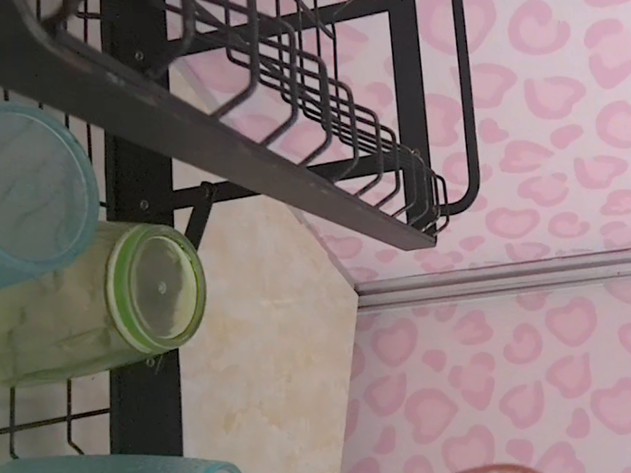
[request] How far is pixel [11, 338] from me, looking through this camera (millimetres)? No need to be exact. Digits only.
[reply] 343
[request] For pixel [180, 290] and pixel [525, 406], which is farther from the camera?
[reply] pixel [525, 406]
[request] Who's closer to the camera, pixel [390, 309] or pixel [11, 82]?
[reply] pixel [11, 82]
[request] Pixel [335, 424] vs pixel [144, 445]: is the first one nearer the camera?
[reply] No
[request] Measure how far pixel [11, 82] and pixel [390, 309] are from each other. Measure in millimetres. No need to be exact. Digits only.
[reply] 822
